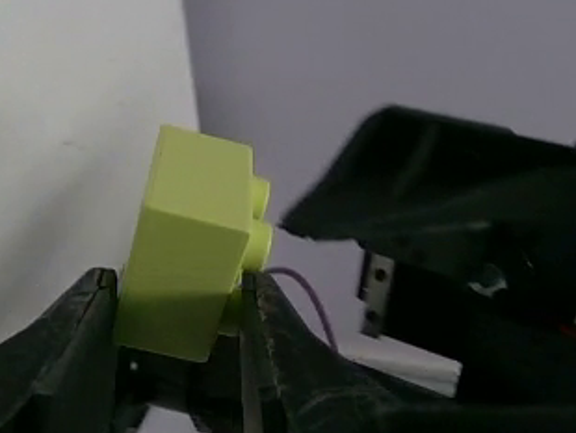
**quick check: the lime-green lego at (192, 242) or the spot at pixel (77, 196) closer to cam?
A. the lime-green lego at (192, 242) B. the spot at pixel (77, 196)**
A

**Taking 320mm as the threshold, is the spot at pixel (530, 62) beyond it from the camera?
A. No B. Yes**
B

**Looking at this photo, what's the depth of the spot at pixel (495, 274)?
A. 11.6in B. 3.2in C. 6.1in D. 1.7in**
A

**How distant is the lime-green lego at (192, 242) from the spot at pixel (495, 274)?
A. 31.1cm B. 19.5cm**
B

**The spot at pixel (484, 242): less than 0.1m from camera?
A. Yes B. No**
B

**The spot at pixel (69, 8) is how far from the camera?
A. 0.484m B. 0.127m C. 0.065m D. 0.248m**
A

